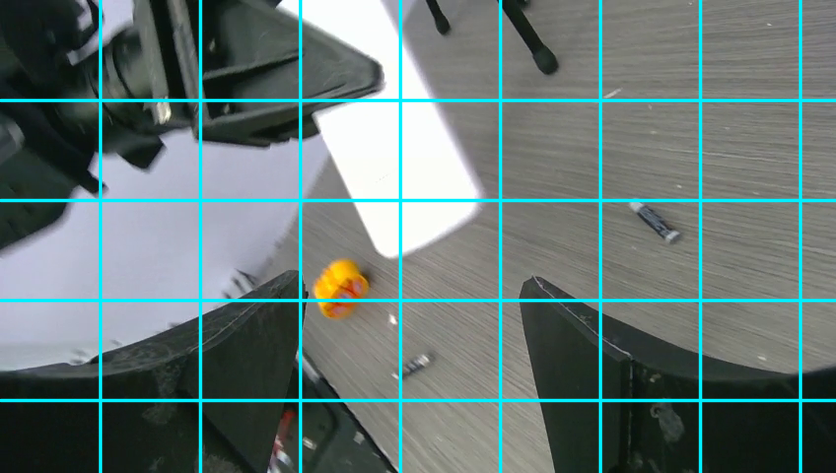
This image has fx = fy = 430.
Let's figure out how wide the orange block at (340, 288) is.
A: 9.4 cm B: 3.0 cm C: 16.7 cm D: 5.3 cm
D: 5.3 cm
